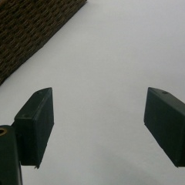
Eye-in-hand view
distance camera the white desk located at x=152, y=46
Round it. Don't use digits.
Twenty-six centimetres

The spot at pixel x=11, y=24 nearer to the lens than the spot at pixel x=85, y=116? Reply YES or NO.
NO

Depth ordering question: the spot at pixel x=2, y=56 in front of the spot at pixel x=173, y=35 relative to the camera? Reply YES or NO.
NO

Distance between the white desk located at x=152, y=46 and the spot at pixel x=11, y=24 please
Round it. Don't use digits.
Twenty-seven centimetres

Note to self: check how much farther the spot at pixel x=70, y=24 is from the camera than the spot at pixel x=118, y=103. Round it. Don't use digits.
Eighteen centimetres

How far is the spot at pixel x=173, y=35 located from the spot at pixel x=58, y=90? Round it. Don't use digits.
Twenty centimetres

